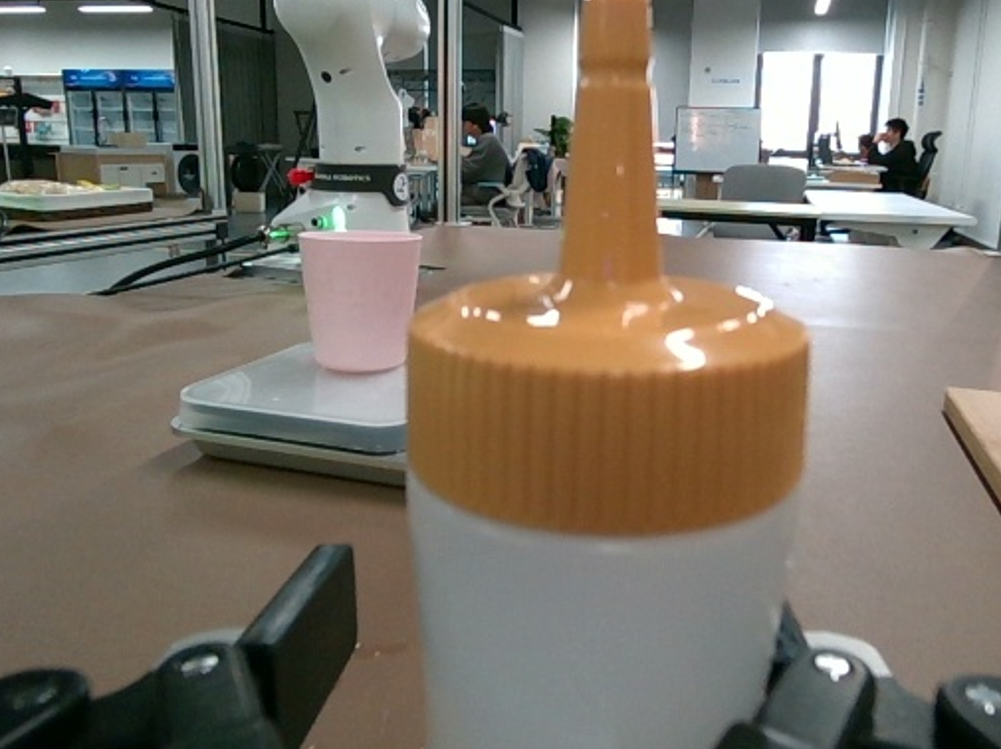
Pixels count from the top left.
Not the length, the width: how wide is the pink cup (m)? Number only. Answer: 0.062
Depth comparison between the pink cup and the bottle: which is farther? Answer: pink cup
